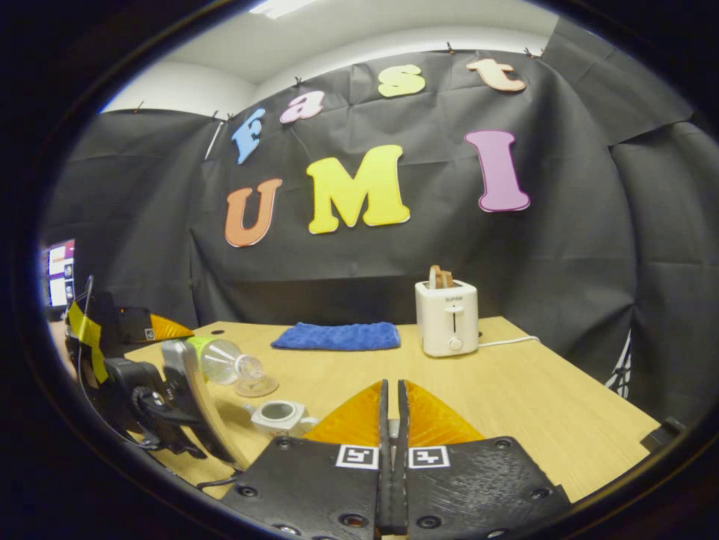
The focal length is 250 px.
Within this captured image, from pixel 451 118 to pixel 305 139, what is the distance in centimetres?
57.8

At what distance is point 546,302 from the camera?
528 millimetres

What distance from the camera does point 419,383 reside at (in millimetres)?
363

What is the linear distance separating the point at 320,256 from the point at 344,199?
230 mm

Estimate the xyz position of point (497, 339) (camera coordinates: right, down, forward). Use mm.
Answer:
(332, 194, 486)

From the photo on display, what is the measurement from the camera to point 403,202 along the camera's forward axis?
0.690m

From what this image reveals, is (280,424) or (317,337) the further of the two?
(317,337)

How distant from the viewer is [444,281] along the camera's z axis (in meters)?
0.530

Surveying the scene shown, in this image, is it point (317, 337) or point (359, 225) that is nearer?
point (317, 337)

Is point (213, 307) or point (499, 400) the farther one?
point (213, 307)

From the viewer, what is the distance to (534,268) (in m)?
0.545

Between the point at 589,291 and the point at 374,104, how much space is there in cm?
106.3

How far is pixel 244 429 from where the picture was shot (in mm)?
240

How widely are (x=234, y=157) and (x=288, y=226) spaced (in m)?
0.665

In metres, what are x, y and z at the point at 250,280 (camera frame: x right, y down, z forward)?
(-0.438, 0.045, 0.880)

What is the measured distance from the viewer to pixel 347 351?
1.834ft

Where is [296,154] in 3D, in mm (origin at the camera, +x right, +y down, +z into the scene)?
(-275, -528, 848)

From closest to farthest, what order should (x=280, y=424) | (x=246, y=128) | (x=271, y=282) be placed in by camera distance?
(x=280, y=424), (x=271, y=282), (x=246, y=128)

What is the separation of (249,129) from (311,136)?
1.683ft

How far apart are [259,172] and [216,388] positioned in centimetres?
95.3

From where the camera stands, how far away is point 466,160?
0.584 m

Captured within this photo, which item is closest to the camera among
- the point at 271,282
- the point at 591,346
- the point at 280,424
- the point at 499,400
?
the point at 280,424

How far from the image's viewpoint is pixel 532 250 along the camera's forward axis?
1.776ft
